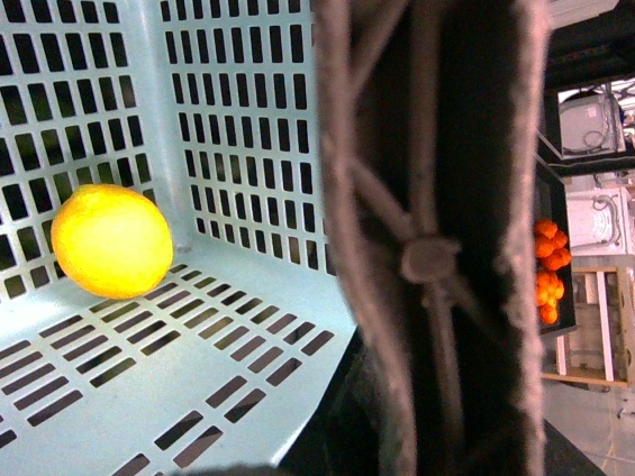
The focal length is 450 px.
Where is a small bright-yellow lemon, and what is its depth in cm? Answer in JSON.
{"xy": [111, 239], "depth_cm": 25.7}
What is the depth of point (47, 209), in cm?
28.7
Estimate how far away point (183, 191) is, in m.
0.35
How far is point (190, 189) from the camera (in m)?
0.35
